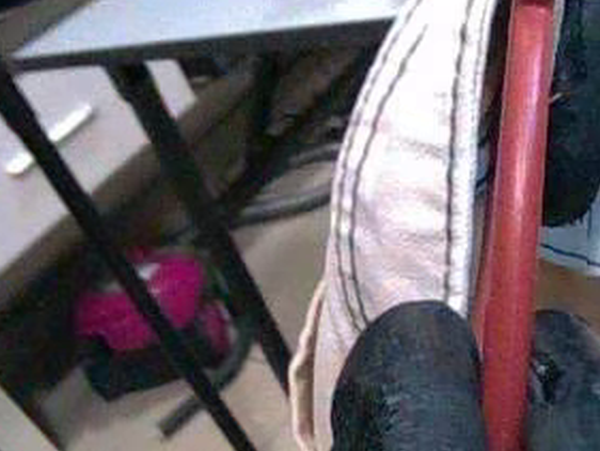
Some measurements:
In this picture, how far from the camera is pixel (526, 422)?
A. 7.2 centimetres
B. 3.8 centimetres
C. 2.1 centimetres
A.
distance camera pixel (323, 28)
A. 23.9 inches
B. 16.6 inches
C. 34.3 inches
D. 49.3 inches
A.
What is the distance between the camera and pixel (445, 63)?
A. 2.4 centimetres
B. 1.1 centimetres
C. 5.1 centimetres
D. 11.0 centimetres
D.
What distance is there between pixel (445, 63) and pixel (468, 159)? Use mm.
14 millimetres.
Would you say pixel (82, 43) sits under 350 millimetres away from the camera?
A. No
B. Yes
A.
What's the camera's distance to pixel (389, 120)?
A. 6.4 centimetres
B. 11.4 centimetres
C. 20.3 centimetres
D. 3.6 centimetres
B.
